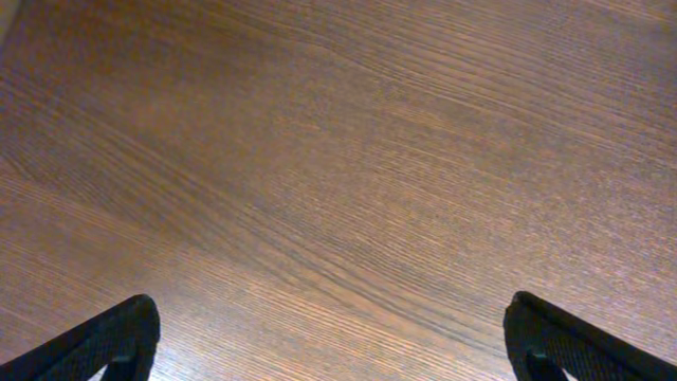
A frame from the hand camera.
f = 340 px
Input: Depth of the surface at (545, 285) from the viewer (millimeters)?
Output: Somewhere near 239 millimeters.
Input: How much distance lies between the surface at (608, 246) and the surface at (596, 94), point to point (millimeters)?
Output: Looks like 111 millimeters.
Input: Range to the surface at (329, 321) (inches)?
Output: The camera is 9.7 inches from the surface at (329, 321).
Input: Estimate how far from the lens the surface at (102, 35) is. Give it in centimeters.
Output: Approximately 28.9 centimeters.
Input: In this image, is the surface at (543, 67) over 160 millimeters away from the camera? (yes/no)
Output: yes
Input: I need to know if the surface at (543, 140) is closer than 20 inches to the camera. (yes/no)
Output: yes
